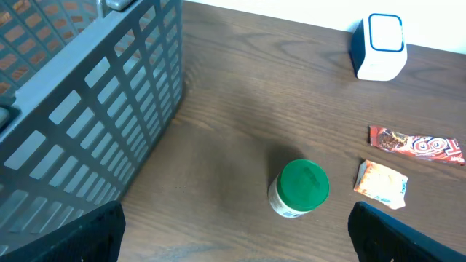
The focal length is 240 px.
Q1. How close are the fingertips to the basket at pixel 86,118, distance-wise? Report lengths in m.
A1. 0.160 m

